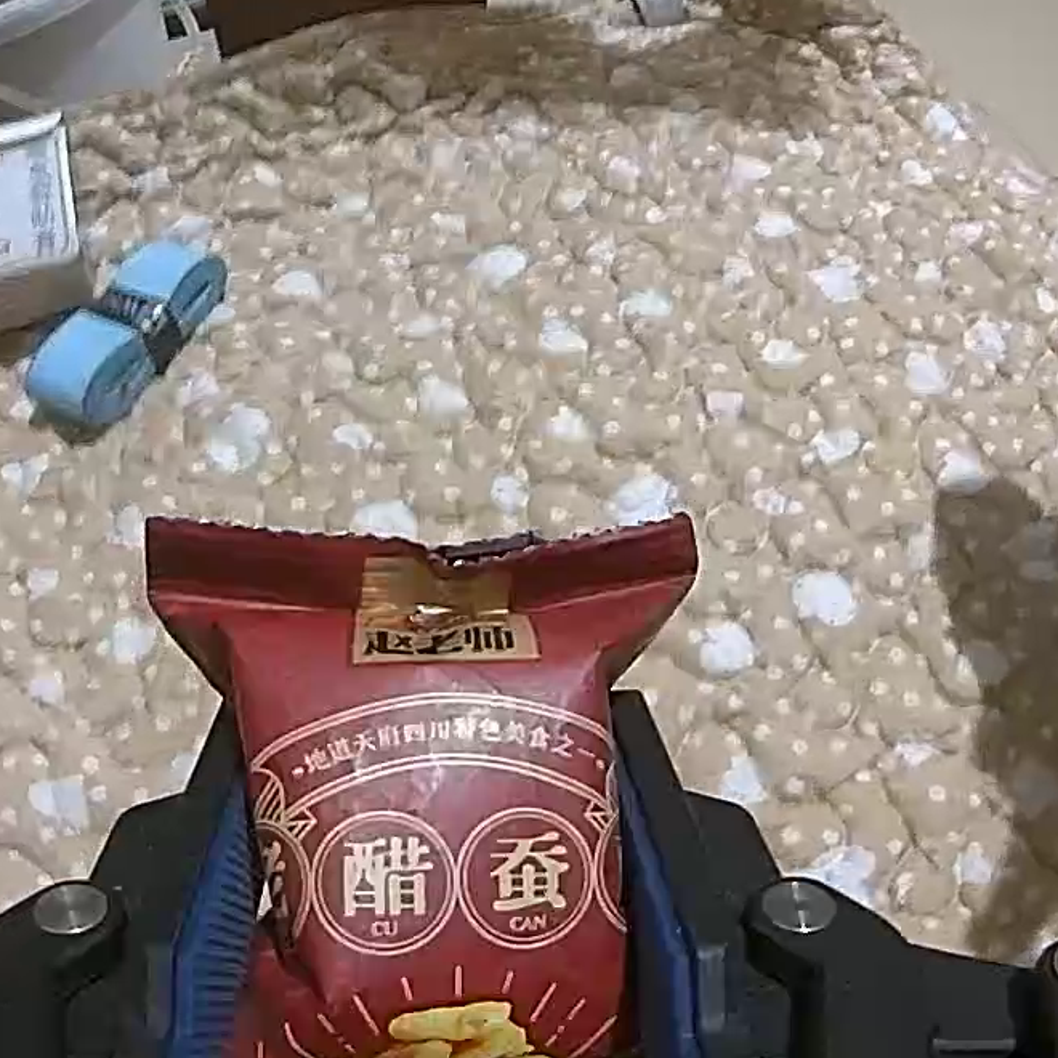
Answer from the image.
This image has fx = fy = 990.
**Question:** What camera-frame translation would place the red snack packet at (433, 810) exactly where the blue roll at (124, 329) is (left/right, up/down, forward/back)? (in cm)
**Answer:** 8.3 to the left, 6.8 up, 16.6 forward

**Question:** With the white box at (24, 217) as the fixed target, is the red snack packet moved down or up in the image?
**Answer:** up

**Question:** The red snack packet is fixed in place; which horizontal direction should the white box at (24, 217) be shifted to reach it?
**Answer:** right

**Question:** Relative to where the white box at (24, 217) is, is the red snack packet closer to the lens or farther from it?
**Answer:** closer

